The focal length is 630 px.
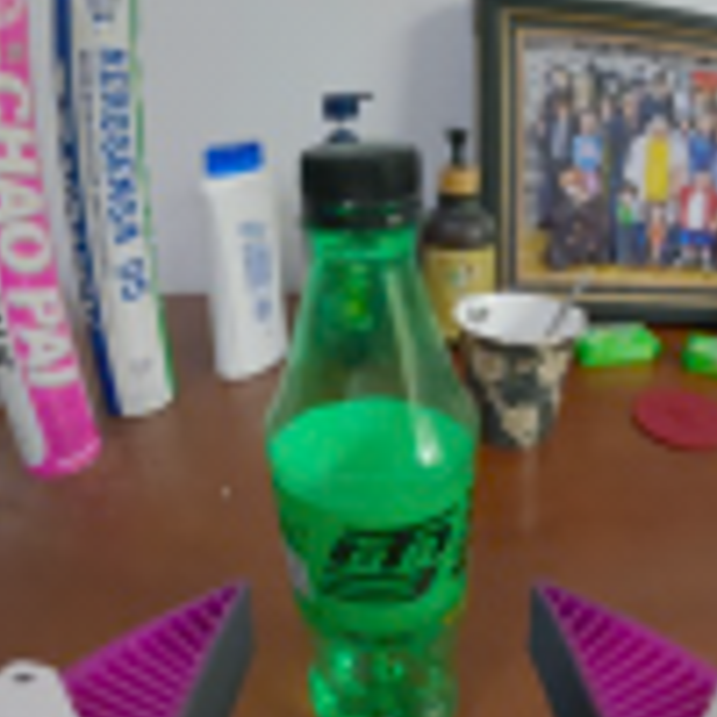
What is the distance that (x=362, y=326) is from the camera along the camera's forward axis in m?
0.162

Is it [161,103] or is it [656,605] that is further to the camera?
[161,103]

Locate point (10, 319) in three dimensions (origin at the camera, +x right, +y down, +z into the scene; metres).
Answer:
(-0.236, -0.026, 0.378)

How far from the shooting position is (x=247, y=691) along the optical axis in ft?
0.911

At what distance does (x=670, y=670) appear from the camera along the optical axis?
0.099 metres

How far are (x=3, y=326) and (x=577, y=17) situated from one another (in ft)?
1.938

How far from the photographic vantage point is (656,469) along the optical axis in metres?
0.419

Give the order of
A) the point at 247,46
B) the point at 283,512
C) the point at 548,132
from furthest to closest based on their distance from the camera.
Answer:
the point at 247,46, the point at 548,132, the point at 283,512

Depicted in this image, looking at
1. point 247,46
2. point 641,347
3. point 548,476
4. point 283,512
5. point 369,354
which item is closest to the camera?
point 369,354

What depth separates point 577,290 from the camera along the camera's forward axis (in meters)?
0.642

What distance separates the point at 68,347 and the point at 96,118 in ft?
0.548

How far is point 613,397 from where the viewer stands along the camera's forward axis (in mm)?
512

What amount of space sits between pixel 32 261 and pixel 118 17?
186 mm

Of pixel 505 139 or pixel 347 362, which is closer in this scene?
pixel 347 362

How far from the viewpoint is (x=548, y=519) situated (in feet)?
1.258

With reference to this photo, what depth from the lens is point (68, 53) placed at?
37.8cm

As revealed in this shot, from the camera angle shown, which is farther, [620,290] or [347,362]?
[620,290]

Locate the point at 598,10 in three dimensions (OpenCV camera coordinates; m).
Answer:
(0.240, -0.356, 0.535)

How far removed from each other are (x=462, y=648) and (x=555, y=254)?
45.3 centimetres

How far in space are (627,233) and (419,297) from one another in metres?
0.536

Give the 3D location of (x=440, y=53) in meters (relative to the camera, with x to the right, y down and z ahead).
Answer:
(0.087, -0.335, 0.629)

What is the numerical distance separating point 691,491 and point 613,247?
12.47 inches

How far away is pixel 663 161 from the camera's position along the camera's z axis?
591 millimetres
